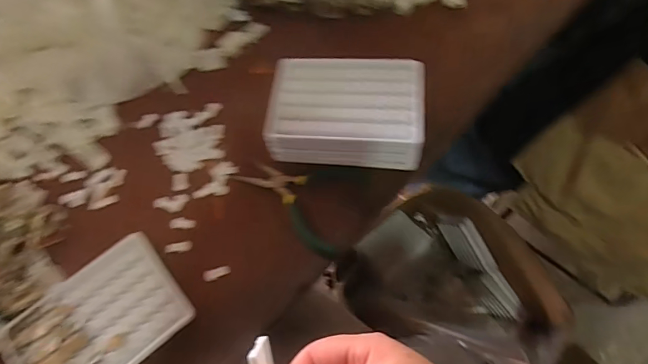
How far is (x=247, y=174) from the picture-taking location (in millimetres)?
406

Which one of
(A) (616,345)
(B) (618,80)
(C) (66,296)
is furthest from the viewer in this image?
(A) (616,345)

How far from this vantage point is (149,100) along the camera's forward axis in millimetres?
448

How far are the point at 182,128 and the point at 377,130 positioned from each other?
202 mm

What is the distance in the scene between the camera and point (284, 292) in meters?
0.370

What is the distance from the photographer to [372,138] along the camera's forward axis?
37.2 cm

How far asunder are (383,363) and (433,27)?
0.386 metres

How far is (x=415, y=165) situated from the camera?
1.275 ft

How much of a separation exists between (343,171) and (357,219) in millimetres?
51

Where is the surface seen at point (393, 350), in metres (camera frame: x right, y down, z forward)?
(0.039, 0.094, 0.236)

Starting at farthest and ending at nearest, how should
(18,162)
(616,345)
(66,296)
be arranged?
(616,345)
(18,162)
(66,296)

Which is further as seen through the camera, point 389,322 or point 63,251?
point 389,322

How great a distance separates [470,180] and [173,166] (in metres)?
0.624

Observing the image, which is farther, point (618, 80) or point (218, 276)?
point (618, 80)

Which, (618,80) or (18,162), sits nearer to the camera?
(18,162)

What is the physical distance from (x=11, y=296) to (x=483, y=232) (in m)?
0.785

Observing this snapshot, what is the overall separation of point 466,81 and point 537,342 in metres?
0.549

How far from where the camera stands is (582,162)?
596 millimetres

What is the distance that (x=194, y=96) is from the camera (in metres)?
0.453

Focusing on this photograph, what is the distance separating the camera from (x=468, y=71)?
45.7 centimetres

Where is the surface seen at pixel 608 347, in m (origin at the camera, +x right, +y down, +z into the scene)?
(0.538, 0.312, 0.803)

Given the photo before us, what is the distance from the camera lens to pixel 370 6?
48.4cm

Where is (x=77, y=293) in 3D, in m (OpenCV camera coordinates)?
(-0.206, 0.093, 0.355)
